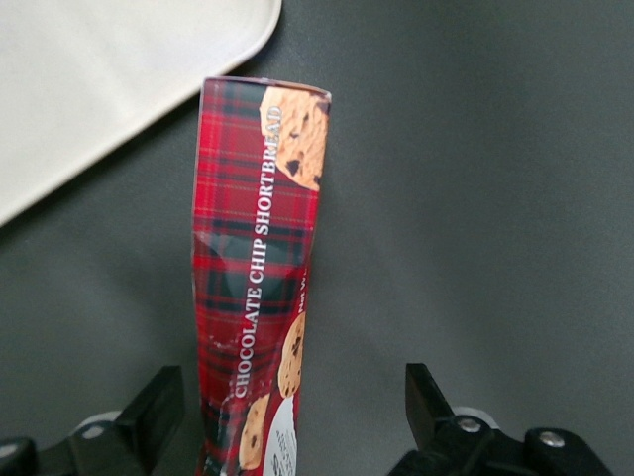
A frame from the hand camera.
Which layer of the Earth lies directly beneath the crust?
The mantle
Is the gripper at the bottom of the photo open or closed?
The gripper is open.
Which is closest to the camera between pixel (463, 297) and pixel (202, 75)?
Pixel (202, 75).
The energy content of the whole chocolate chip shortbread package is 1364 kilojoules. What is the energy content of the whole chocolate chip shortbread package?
The energy content of the whole package is 1364 kilojoules.
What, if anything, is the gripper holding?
The gripper is not holding anything.
Quick one: depth of the red cookie box @ (259, 267)? No need to be exact.
~12 cm.
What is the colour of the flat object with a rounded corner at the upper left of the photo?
The flat object is off-white.
I'm checking: the tray @ (108, 80) further than 30 cm from the camera?
Nope.
